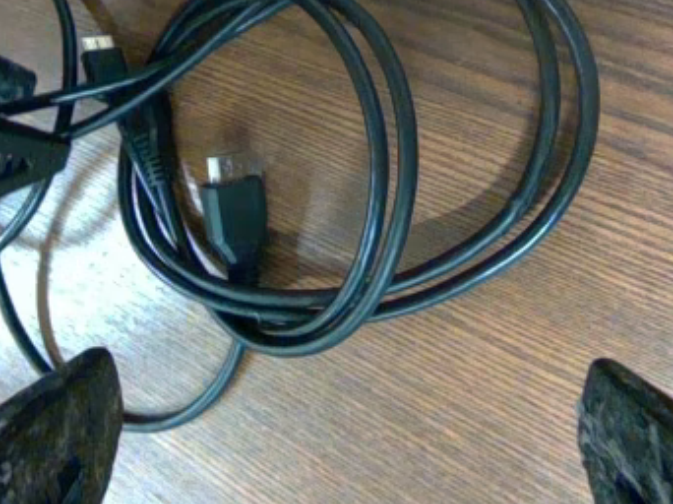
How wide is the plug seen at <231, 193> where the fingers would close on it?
2.2 cm
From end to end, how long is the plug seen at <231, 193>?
4.7 cm
